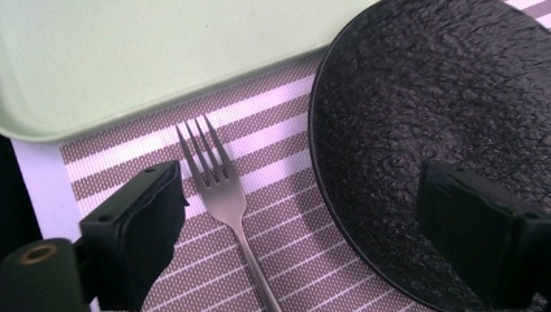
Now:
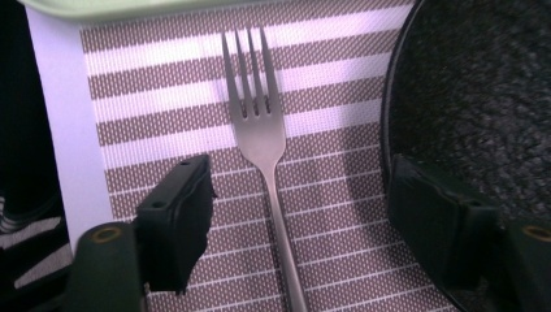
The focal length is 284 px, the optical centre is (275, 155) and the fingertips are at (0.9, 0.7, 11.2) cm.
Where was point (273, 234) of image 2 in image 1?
[252, 278]
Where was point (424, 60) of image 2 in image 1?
[333, 113]
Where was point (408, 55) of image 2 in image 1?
[320, 113]
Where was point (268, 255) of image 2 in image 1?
[252, 297]
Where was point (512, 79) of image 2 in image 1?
[403, 111]
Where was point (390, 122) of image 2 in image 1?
[320, 165]
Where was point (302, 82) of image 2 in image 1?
[248, 148]
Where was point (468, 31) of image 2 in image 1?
[360, 85]
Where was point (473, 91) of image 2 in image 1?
[378, 126]
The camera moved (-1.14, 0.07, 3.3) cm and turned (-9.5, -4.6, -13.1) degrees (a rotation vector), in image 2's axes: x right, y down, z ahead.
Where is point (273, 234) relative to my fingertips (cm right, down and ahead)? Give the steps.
Same point in image 1: (252, 278)
Lens distortion: small
Without the rotation = (252, 278) rotated by (9.5, 4.6, 13.1) degrees = (255, 220)
Shift in x = 255 − 273 = -18 px
Pixels from centre = 255 − 275 = -20 px
Depth = (focal length × move right − pixels from centre × move ahead) / shift = (284 × (-1.14) − (-20) × 3.3) / (-18) = (-323.76 − (-66)) / (-18) = -257.76 / (-18) = 14.3 cm
Right of the camera = (x − centre x) × depth / focal length = (273 − 275) × 14.3 / 284 = -0.1 cm
Down from the camera = (y − centre y) × depth / focal length = (234 − 155) × 14.3 / 284 = 4.0 cm
From the fingertips = (right, down, depth) − fingertips = (-0.1, 4.0, 14.3) − (0.9, 0.7, 11.2) = (-1.0, 3.3, 3.1) cm
Would closing now pinch that exact spot? no
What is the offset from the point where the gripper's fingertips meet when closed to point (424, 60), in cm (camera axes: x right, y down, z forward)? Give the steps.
Same point in image 1: (333, 113)
Lens distortion: small
Without the rotation = (333, 113) rotated by (9.5, 4.6, 13.1) degrees = (374, 80)
Shift in x = 374 − 424 = -50 px
Pixels from centre = 374 − 275 = 99 px
Depth = (focal length × move right − pixels from centre × move ahead) / shift = (284 × (-1.14) − 99 × 3.3) / (-50) = (-323.76 − 326.7) / (-50) = -650.46 / (-50) = 13.0 cm
Right of the camera = (x − centre x) × depth / focal length = (424 − 275) × 13.0 / 284 = 6.8 cm
Down from the camera = (y − centre y) × depth / focal length = (60 − 155) × 13.0 / 284 = -4.3 cm
From the fingertips = (right, down, depth) − fingertips = (6.8, -4.3, 13.0) − (0.9, 0.7, 11.2) = (5.9, -5.0, 1.8) cm
Would closing now pinch that exact spot? no
